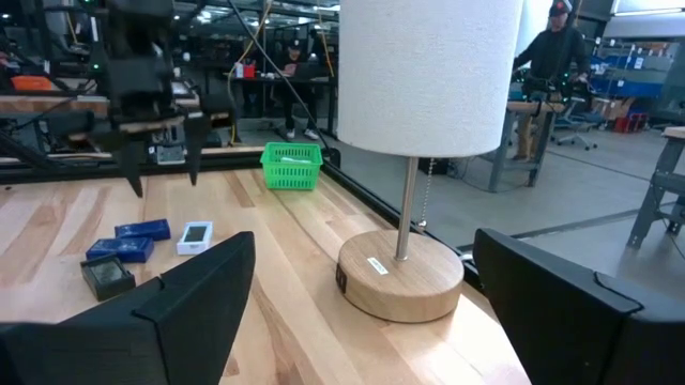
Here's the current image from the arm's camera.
(1) Distance of the spot at (561, 167) relative to the spot at (443, 106)?
A) 75.2 inches
B) 297.4 inches
C) 188.1 inches
D) 119.0 inches
Solution: C) 188.1 inches
(2) What's the depth of the spot at (623, 270) in this frame?
A) 51.3 inches
B) 84.0 inches
C) 225.2 inches
D) 137.5 inches
Solution: B) 84.0 inches
(3) Please report how much more distance separates the camera from the spot at (561, 167) than from the spot at (501, 199).
A) 21.6 inches
B) 43.5 inches
Solution: B) 43.5 inches
(4) Give me the range from the camera to the spot at (443, 106).
A) 10.4 inches
B) 22.4 inches
C) 48.4 inches
D) 104.4 inches
Solution: A) 10.4 inches
(5) What's the range from the camera to the spot at (149, 27)?
A) 2.8 inches
B) 6.2 inches
C) 13.5 inches
D) 1.3 inches
Solution: C) 13.5 inches
